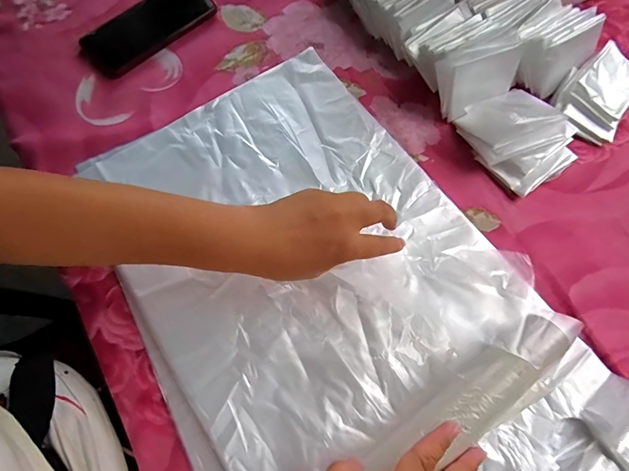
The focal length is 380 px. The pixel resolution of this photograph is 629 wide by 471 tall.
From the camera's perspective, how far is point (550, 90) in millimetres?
460

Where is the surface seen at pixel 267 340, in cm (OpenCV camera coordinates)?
(-4.3, 9.4, 33.1)

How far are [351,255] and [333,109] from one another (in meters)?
0.214

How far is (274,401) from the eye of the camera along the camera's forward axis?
31.2cm

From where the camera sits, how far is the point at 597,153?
17.26 inches

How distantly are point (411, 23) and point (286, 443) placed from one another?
0.458m

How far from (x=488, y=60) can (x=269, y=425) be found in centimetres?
41.4

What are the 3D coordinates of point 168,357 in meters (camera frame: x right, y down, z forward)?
(-0.128, 0.107, 0.322)

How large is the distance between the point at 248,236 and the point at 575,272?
32.4 centimetres

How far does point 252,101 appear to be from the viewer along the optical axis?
0.421 m

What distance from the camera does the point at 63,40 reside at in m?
0.446

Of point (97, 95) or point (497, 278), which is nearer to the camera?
point (497, 278)

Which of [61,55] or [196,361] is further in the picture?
[61,55]

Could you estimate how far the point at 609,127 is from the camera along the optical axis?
0.441 meters

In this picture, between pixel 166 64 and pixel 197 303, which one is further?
pixel 166 64

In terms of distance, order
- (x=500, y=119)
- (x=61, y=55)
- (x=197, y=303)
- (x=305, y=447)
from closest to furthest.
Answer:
(x=305, y=447)
(x=197, y=303)
(x=500, y=119)
(x=61, y=55)

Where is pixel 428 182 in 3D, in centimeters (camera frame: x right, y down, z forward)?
(11.8, -5.6, 40.2)

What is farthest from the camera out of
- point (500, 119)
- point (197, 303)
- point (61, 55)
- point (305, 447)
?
point (61, 55)

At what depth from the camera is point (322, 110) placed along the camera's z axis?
0.429 meters

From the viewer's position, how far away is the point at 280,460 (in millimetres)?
294

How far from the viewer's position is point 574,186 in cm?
42.1

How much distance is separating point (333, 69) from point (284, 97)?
78 millimetres

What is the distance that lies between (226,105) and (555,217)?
36.8 cm
